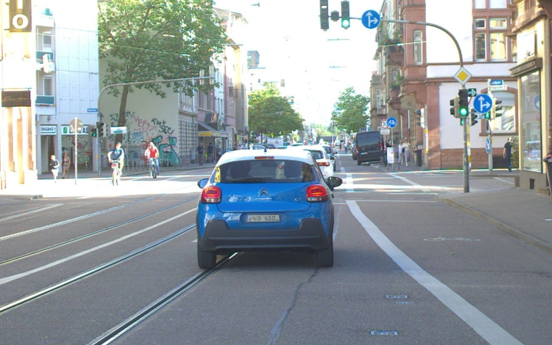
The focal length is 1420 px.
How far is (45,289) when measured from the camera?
15.8 metres

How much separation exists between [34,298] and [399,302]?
3823 millimetres

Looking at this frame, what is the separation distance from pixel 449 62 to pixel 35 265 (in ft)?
191

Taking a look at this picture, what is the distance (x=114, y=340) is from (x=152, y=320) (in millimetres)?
1373

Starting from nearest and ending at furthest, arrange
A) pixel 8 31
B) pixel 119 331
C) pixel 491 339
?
pixel 491 339 < pixel 119 331 < pixel 8 31

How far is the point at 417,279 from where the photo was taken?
1649cm

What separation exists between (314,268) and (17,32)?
3691cm

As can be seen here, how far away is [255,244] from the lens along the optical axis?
16.8 m

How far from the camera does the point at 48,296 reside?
49.6 ft

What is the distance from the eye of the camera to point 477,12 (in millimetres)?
75511

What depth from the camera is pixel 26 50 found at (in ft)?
183

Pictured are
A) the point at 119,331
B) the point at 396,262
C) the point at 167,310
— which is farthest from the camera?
the point at 396,262

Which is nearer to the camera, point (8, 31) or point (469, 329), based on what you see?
point (469, 329)

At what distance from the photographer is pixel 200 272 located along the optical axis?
1747 centimetres

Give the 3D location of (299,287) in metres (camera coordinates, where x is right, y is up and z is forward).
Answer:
(0.25, -1.25, 15.53)

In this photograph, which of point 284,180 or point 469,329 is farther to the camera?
point 284,180

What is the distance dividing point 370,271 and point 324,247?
3.31 feet

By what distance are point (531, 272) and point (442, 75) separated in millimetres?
58798

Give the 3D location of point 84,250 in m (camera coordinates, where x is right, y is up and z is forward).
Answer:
(-2.91, -1.18, 21.77)

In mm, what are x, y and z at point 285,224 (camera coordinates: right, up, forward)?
(109, -604, 16819)

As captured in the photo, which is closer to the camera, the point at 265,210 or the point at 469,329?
the point at 469,329

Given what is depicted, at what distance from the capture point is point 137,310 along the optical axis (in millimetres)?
13617

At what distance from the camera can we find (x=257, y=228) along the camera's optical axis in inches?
655
